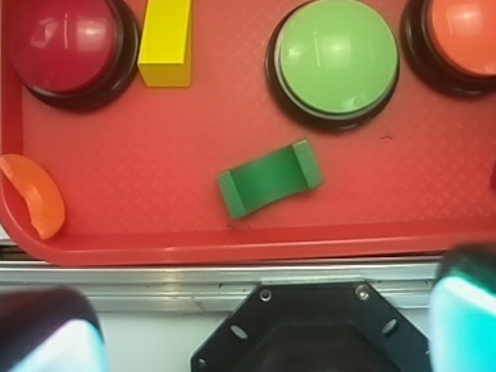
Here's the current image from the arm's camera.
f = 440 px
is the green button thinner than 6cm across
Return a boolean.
False
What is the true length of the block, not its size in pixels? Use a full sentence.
In real life, the block is about 6.0cm long.
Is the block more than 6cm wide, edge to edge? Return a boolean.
False
